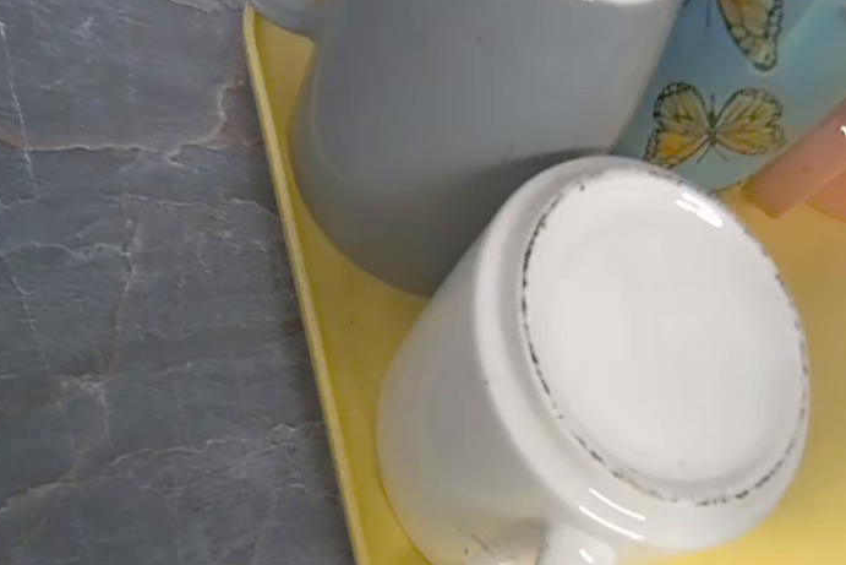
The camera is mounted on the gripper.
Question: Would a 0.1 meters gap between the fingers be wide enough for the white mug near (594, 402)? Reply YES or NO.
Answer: YES

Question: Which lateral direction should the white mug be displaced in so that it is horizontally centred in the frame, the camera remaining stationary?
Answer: left

